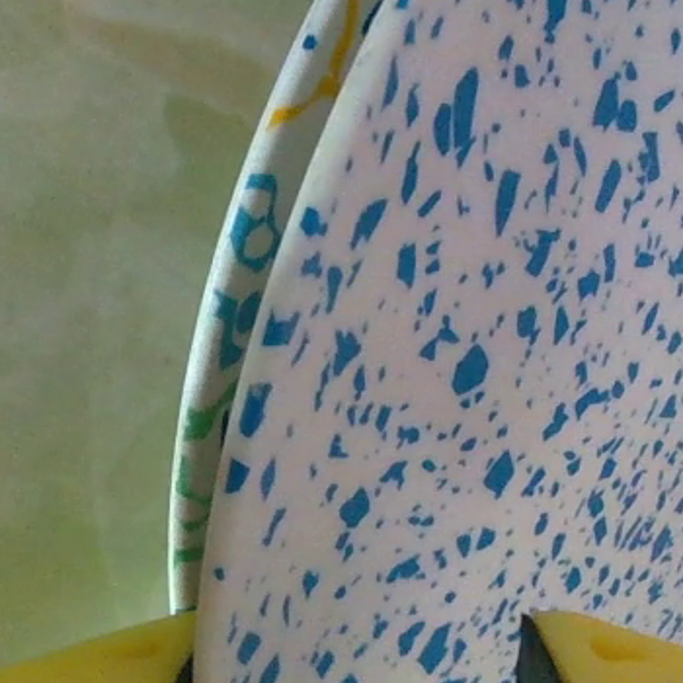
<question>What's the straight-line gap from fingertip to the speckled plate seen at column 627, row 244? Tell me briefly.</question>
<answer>2.4 in from the fingertips.</answer>
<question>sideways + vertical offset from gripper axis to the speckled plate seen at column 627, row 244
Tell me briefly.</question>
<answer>You'd move 1.4 in to the right and 1.3 in up.</answer>
